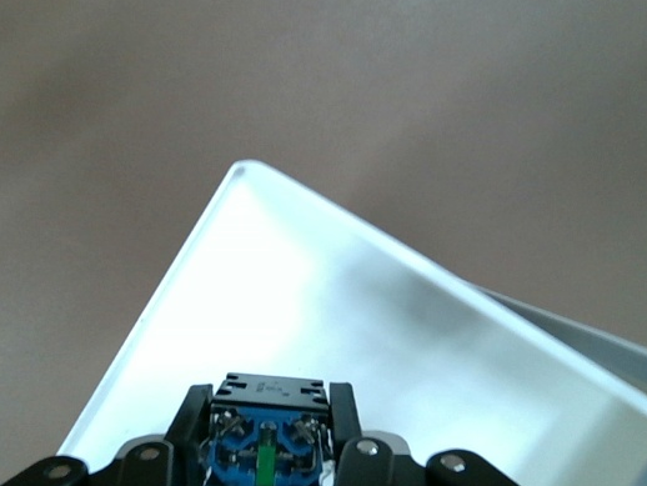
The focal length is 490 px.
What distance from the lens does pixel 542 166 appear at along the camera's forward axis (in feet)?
1.433

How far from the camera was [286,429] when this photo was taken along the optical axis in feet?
0.437

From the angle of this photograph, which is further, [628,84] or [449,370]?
[628,84]

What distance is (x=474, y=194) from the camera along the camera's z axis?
434mm

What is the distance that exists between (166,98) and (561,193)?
0.358 meters

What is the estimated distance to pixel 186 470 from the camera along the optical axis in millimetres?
124

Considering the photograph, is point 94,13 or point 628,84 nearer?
point 94,13

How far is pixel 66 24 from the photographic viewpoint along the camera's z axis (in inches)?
15.44

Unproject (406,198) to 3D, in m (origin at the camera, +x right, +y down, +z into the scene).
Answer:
(0.073, -0.040, 0.430)

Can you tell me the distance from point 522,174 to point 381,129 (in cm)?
13.3

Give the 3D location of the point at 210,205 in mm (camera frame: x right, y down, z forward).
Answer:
(-97, -32, 409)

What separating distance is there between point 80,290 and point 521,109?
0.419 metres

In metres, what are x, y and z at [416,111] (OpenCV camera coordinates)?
(0.081, -0.115, 0.423)

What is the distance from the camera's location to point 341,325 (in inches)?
15.72

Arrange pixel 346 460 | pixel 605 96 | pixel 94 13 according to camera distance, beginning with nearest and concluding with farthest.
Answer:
1. pixel 346 460
2. pixel 94 13
3. pixel 605 96

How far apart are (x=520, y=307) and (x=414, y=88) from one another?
0.708 ft

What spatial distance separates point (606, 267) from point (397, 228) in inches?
7.74

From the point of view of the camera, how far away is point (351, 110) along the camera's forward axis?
419 millimetres

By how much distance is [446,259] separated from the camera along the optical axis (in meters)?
0.437

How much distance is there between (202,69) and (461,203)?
254 mm

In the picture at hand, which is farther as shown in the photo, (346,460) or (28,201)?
(28,201)

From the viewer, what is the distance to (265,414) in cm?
13.4

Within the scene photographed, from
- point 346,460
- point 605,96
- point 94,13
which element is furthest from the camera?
point 605,96
